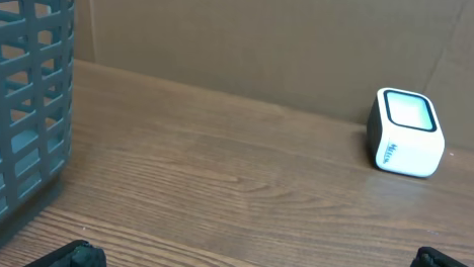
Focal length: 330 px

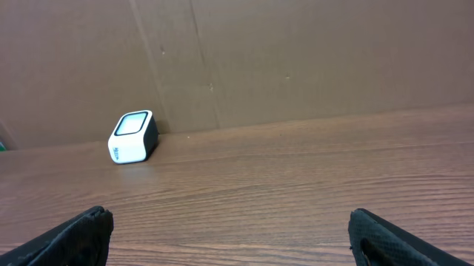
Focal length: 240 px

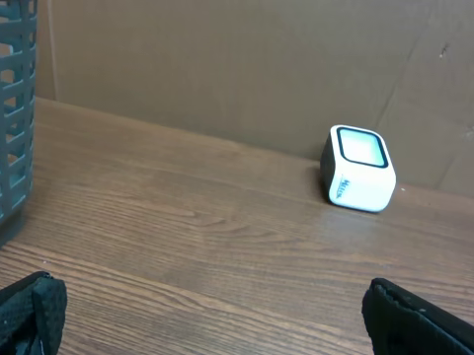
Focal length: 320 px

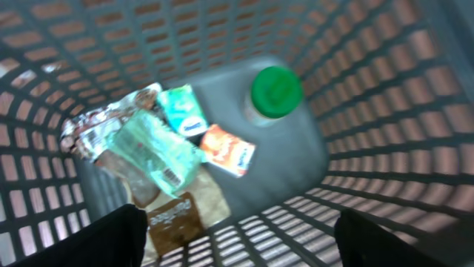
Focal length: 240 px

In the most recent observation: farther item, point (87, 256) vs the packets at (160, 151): the packets at (160, 151)
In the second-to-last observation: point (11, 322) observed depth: 7.1 centimeters
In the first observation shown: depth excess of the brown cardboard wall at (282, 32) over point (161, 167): 18.1 centimeters
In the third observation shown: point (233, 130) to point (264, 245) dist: 32.0 centimeters
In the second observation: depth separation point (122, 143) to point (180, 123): 13.4 centimeters
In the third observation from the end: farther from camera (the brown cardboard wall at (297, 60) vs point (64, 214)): the brown cardboard wall at (297, 60)
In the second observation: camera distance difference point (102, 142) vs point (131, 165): 16.8 centimeters
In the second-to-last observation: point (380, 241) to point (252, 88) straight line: 34.0 centimeters
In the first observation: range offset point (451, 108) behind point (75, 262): 47.3 centimeters
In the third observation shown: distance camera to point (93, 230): 34.2 centimeters
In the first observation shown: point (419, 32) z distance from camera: 52.3 centimeters
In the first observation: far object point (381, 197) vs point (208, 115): point (208, 115)
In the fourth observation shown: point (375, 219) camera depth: 21.3 centimeters
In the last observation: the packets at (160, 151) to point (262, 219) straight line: 16.0 centimeters
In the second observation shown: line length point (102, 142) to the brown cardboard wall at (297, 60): 61.0 centimeters
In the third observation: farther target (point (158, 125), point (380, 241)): point (158, 125)
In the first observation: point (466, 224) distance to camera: 38.6 centimeters
